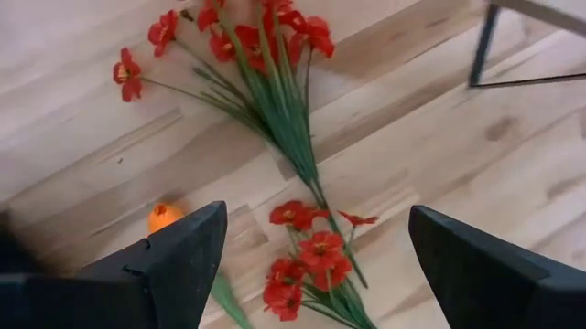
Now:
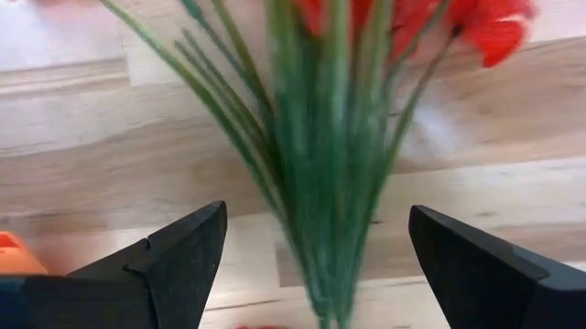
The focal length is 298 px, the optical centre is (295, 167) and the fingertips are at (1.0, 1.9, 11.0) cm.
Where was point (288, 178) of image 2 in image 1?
[273, 130]
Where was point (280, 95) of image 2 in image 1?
[257, 98]
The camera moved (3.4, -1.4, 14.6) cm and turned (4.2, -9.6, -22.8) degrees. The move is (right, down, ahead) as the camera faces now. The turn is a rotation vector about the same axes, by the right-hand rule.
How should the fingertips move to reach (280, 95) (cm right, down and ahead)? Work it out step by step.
In image 1: (257, 98)
Lens distortion: small
Without the rotation = (257, 98) rotated by (-4.2, 9.6, 22.8) degrees = (331, 121)
Disparity in x = 331 - 280 = 51 px
Pixels from centre = 331 - 295 = 36 px
Depth = (focal length * move right - pixels from centre * move ahead) / disparity = (298 * 3.4 - 36 * 14.6) / 51 = (1013.2 - 525.6) / 51 = 487.6 / 51 = 9.6 cm
Right of the camera = (x - centre x) * depth / focal length = (280 - 295) * 9.6 / 298 = -0.5 cm
Down from the camera = (y - centre y) * depth / focal length = (95 - 167) * 9.6 / 298 = -2.3 cm
From the fingertips = (right, down, depth) - fingertips = (-0.5, -2.3, 9.6) - (1.0, 1.9, 11.0) = (-1.5, -4.2, -1.4) cm
Between the fingers? no
